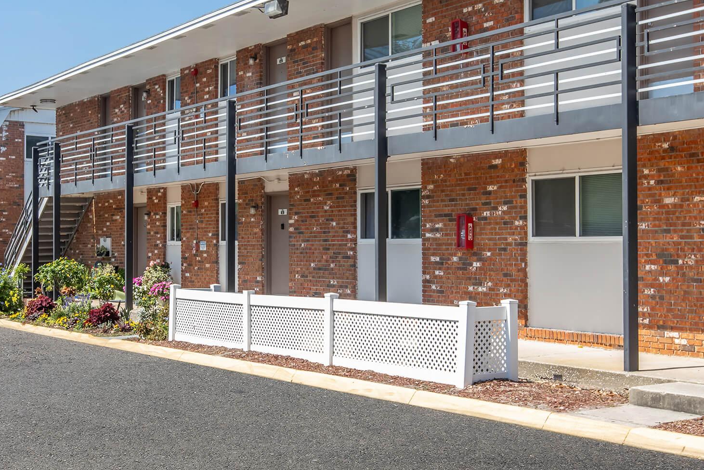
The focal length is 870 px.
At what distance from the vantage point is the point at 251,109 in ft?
52.0

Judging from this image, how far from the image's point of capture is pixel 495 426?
772cm

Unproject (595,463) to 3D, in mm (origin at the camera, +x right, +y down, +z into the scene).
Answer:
(1763, 1650, 6469)

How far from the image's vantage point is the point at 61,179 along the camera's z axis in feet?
72.5

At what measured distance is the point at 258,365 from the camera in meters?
11.0

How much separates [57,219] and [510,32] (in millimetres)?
12016

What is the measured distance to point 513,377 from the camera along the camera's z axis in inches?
378

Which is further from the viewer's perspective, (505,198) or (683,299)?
(505,198)

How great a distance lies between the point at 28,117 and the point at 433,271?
20.0 metres

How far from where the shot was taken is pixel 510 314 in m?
9.51

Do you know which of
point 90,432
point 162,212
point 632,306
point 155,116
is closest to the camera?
point 90,432

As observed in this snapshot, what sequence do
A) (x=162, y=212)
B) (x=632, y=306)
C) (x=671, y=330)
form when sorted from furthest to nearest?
(x=162, y=212), (x=671, y=330), (x=632, y=306)

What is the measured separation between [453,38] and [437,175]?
2200 millimetres

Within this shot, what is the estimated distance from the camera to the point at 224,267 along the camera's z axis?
1925 centimetres

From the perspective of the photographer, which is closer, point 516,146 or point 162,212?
point 516,146

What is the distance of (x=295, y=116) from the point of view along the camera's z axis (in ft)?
54.4

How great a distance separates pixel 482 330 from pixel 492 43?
170 inches

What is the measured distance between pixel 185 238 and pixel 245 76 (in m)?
4.33

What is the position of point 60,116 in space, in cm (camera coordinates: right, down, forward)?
(-867, -352, 2560)

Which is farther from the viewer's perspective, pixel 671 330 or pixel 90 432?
pixel 671 330

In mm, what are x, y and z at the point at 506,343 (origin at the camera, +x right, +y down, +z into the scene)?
(1675, 1172, 9595)

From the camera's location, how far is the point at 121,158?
69.3 feet

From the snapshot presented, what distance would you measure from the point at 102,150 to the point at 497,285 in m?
12.6
